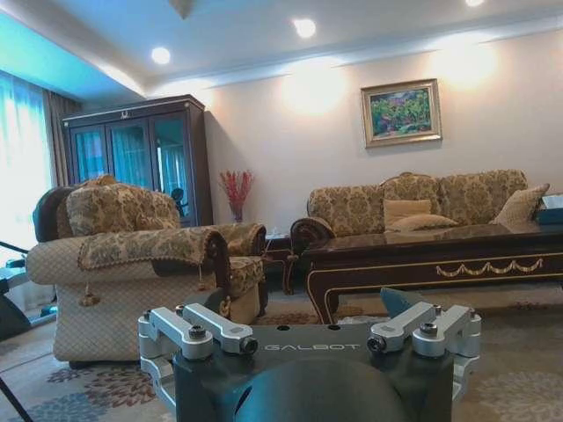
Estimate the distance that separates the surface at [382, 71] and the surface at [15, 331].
I get 414 cm.

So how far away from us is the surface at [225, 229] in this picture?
Roughly 254 cm.

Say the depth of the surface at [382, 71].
Looks like 384 cm.

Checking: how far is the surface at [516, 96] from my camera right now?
It's roughly 361 cm from the lens.

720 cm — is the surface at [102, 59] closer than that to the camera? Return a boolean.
True

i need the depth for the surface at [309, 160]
Looks like 396 cm.

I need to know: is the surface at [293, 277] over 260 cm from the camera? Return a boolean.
True

